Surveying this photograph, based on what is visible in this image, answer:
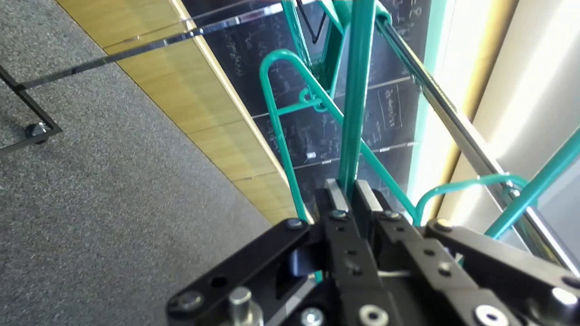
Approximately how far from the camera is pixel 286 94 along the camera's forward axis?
8.928 feet

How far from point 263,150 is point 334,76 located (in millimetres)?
2553

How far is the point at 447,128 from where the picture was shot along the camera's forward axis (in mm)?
417

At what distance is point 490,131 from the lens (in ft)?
9.488

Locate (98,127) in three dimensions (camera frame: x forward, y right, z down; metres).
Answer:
(1.953, -1.179, -0.224)

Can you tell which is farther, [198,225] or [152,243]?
[198,225]

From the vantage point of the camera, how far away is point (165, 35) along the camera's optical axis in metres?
2.091

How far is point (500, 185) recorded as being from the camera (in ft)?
1.044

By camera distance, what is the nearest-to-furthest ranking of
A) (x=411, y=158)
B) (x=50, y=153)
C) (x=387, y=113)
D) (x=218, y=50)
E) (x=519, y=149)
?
(x=50, y=153)
(x=218, y=50)
(x=519, y=149)
(x=387, y=113)
(x=411, y=158)

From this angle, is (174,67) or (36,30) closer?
(36,30)

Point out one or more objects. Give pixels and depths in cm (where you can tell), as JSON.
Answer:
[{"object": "rail", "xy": [452, 112], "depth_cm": 42.0}, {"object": "green hanger", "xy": [355, 100]}]

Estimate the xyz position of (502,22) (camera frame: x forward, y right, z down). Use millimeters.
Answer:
(2212, 1550, -1001)

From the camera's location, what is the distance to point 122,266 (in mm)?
1894

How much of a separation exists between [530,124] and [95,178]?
306.6 centimetres

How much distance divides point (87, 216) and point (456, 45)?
9.035ft

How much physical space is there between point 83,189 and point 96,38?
3.447 feet

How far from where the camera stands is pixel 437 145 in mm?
3584

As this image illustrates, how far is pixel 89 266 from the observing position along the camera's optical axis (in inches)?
65.68
